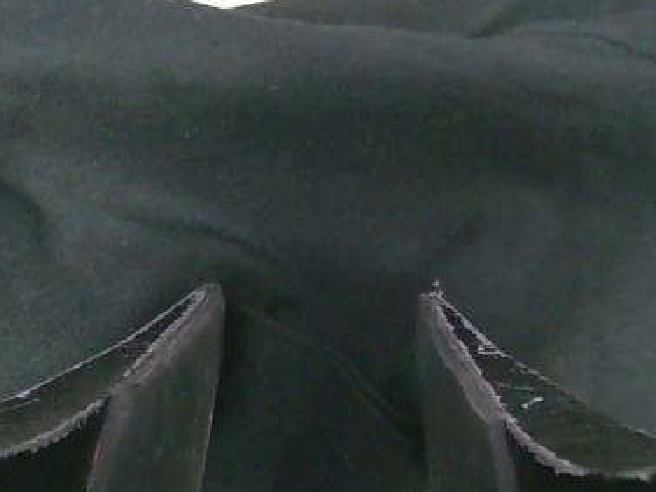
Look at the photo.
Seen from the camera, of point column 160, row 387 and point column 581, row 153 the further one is point column 581, row 153.
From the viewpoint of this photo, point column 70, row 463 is 6.8 centimeters away.
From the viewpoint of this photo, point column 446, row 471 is 9.7 centimeters away.
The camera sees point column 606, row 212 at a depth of 16.5 centimeters.
